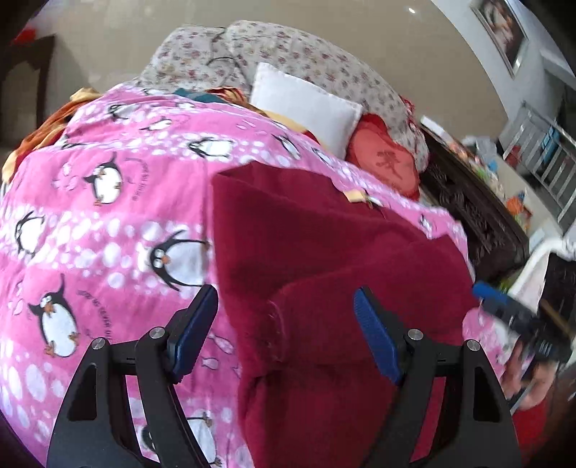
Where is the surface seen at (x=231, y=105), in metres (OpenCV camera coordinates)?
(-0.112, -0.274, 0.404)

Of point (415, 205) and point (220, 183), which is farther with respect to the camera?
point (415, 205)

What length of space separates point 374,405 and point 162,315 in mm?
201

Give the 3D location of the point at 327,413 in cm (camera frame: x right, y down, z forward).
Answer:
(3.6, 14.7, 13.6)

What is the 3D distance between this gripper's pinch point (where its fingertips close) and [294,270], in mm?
38

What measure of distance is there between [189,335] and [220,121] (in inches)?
10.57

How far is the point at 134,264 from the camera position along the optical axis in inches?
5.53

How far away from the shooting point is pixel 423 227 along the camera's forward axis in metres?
0.434

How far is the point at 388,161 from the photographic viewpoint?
77.8 centimetres

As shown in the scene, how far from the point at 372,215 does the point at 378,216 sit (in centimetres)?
1.4

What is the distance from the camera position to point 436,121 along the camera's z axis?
45.62 inches

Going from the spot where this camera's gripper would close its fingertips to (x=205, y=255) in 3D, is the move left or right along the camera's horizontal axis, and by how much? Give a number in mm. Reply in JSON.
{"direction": "left", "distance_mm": 63}

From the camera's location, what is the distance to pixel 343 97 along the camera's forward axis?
72.4 cm

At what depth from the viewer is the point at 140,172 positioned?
16.0 cm

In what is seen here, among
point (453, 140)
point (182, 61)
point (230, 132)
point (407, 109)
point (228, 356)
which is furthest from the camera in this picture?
point (453, 140)

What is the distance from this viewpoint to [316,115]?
2.082ft

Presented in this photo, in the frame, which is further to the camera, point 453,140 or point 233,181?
point 453,140

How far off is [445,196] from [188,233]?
4.356 ft

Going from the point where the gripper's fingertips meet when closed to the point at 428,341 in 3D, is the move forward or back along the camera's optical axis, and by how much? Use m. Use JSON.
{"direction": "back", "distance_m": 0.067}

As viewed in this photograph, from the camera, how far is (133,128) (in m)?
0.241

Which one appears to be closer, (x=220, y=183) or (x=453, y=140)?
(x=220, y=183)

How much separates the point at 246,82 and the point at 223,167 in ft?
2.040

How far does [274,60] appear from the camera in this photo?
603 millimetres

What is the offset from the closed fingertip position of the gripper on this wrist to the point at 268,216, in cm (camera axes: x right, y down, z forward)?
(-1.2, -4.8, 3.5)

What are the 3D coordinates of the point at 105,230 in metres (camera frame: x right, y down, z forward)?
(-0.146, -0.004, 0.138)

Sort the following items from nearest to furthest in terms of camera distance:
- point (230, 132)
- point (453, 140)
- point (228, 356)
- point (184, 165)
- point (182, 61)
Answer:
point (228, 356), point (184, 165), point (230, 132), point (182, 61), point (453, 140)

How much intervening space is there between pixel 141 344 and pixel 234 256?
0.091 m
